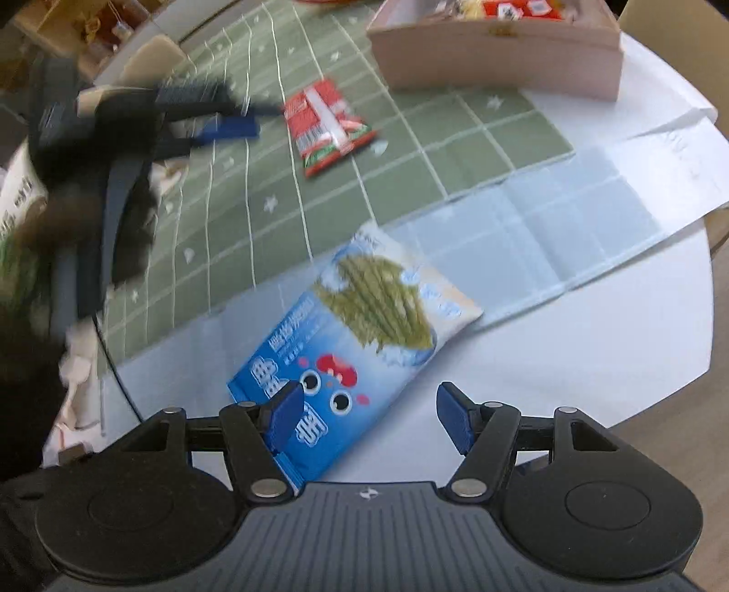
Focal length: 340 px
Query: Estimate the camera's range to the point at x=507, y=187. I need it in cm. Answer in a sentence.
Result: From where the picture was taken, the point at x=507, y=187 is about 19.2 cm away.
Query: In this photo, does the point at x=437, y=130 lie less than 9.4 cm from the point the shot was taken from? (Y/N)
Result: N
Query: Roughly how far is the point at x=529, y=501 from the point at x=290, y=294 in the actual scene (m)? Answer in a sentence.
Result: Going straight from the point at x=529, y=501 to the point at x=290, y=294 covers 0.202 m.
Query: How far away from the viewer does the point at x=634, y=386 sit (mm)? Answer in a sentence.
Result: The camera sees the point at x=634, y=386 at a depth of 133 mm.
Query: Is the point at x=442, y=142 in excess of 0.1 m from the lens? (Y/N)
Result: Y
